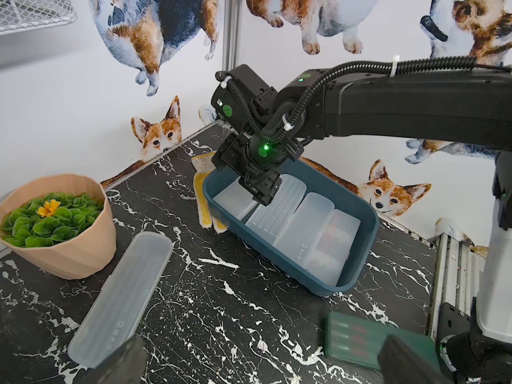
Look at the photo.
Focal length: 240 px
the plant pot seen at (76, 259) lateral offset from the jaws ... 11 in left.
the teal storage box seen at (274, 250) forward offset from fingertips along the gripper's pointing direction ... 12 in.
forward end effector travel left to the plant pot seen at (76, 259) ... 9 in.
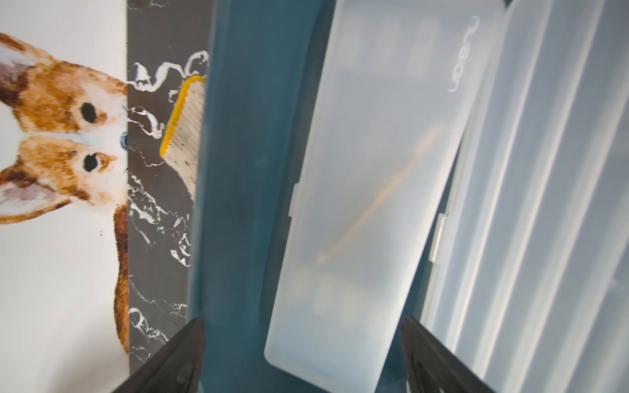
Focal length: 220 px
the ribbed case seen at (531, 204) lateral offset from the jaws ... 4 in right.
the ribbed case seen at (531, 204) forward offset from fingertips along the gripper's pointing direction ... 1 in.
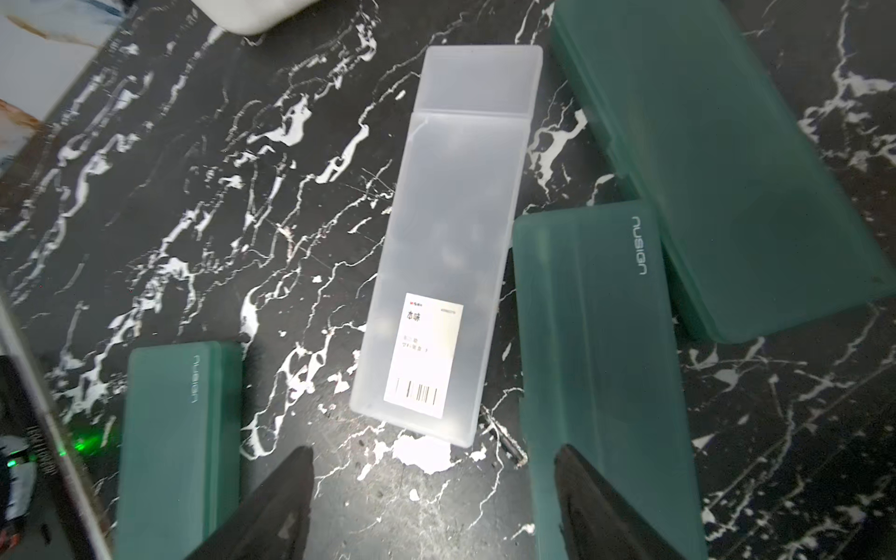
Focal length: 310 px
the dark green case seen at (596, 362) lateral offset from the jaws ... 3 in right.
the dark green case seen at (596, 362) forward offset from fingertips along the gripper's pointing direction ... 2 in.
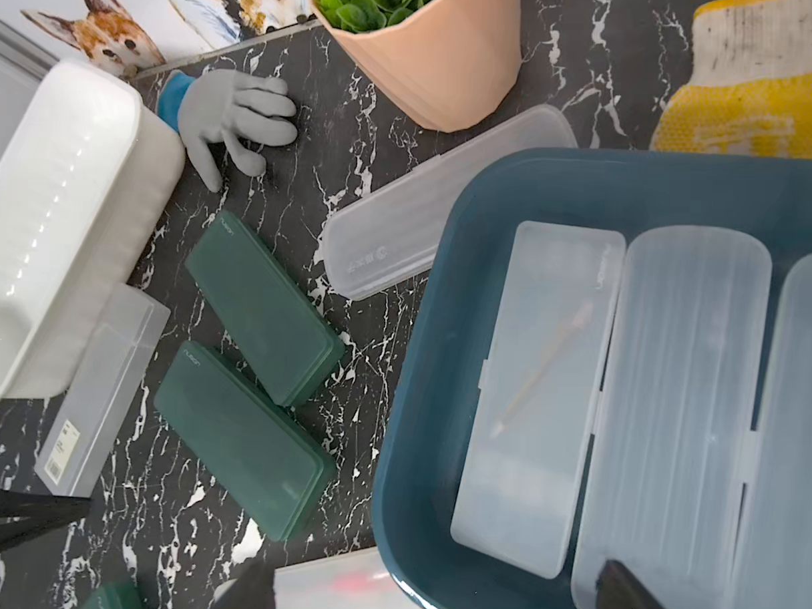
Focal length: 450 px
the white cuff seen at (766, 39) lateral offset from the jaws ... 8 in right.
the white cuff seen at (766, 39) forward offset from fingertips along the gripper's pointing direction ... 11 in.
